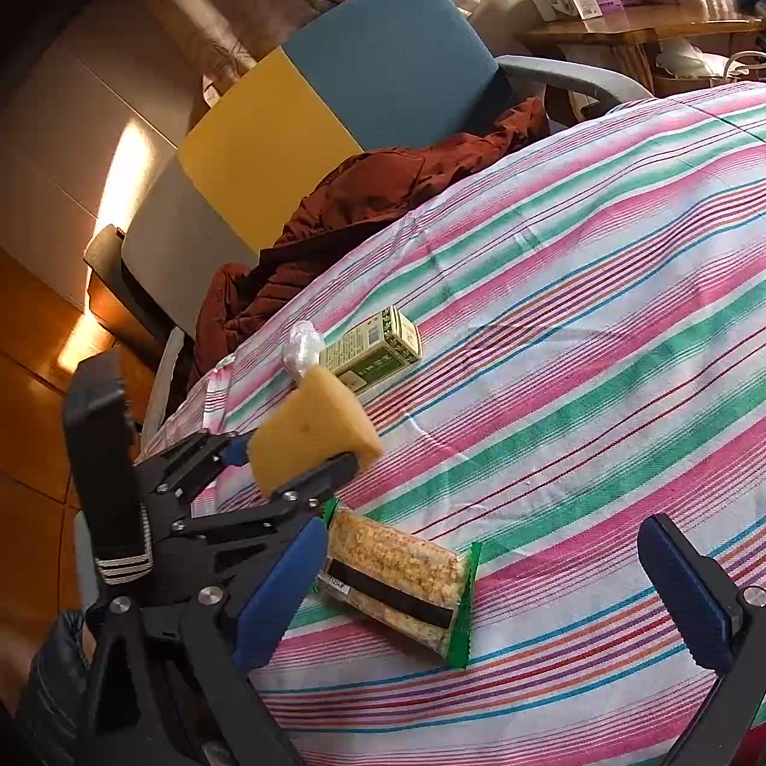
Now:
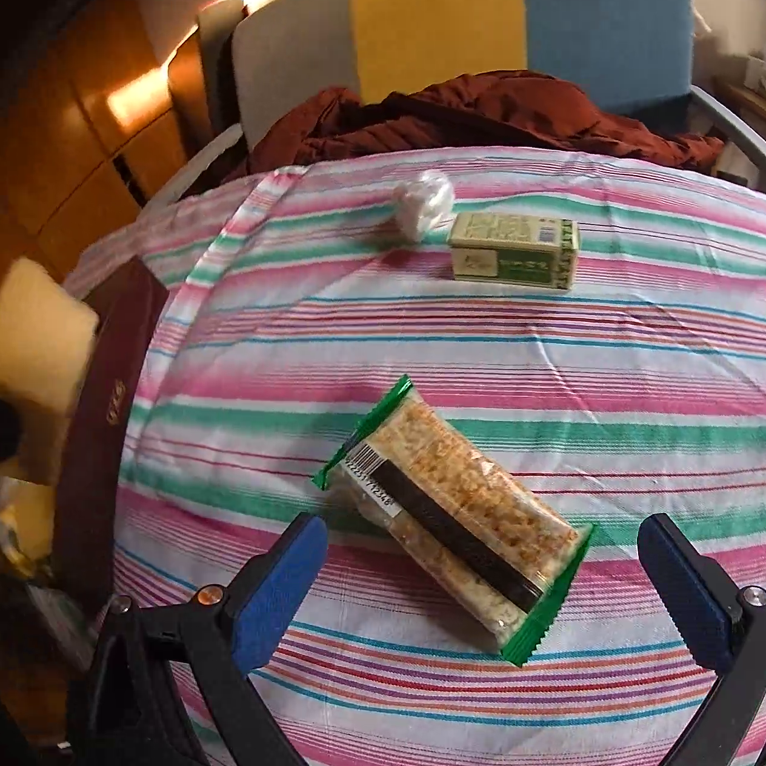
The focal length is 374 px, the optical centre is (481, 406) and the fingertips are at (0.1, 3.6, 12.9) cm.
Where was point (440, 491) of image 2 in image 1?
[367, 565]
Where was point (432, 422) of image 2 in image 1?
[350, 521]
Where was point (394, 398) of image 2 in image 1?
[329, 515]
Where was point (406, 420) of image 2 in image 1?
[337, 527]
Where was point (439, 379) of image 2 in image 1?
[357, 484]
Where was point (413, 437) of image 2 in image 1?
[343, 536]
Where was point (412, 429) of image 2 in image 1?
[341, 531]
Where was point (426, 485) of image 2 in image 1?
[358, 565]
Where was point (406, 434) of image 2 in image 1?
[339, 537]
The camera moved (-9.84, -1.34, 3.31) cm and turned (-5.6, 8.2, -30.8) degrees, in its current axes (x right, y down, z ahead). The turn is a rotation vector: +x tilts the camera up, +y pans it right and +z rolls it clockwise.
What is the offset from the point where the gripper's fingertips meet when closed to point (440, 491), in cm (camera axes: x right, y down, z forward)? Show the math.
Match in image 1: (367, 565)
Lens distortion: too large to triangulate
Depth by eye ≈ 13.5 cm
Right of the camera = (x − centre x) × depth ÷ focal length = (440 − 481) × 13.5 ÷ 374 = -1.5 cm
Down from the camera = (y − centre y) × depth ÷ focal length = (491 − 406) × 13.5 ÷ 374 = 3.1 cm
Offset = (right, down, depth) − fingertips = (-1.5, 3.1, 13.5) − (0.1, 3.6, 12.9) = (-1.6, -0.5, 0.6) cm
If I closed now, would that point be between the fingertips? maybe
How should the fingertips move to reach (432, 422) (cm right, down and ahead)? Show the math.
Match in image 1: (350, 521)
Lens distortion: too large to triangulate
Depth by eye ≈ 15.0 cm
Right of the camera = (x − centre x) × depth ÷ focal length = (432 − 481) × 15.0 ÷ 374 = -2.0 cm
Down from the camera = (y − centre y) × depth ÷ focal length = (422 − 406) × 15.0 ÷ 374 = 0.6 cm
Offset = (right, down, depth) − fingertips = (-2.0, 0.6, 15.0) − (0.1, 3.6, 12.9) = (-2.1, -3.0, 2.1) cm
If I closed now, would that point be between the fingertips? no
